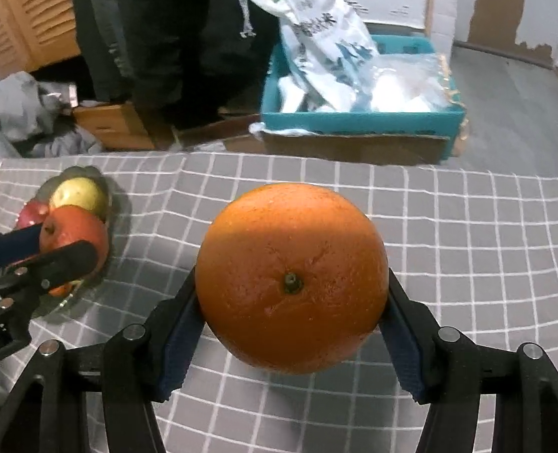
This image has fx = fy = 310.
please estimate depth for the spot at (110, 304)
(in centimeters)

30.9 cm.

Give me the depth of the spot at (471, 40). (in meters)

1.137 m.

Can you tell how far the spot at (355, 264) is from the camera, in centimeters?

8.4 cm.

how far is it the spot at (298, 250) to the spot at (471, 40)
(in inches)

67.9 in.

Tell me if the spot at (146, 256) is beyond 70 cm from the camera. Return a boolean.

False

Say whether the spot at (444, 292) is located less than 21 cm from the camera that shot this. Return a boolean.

False

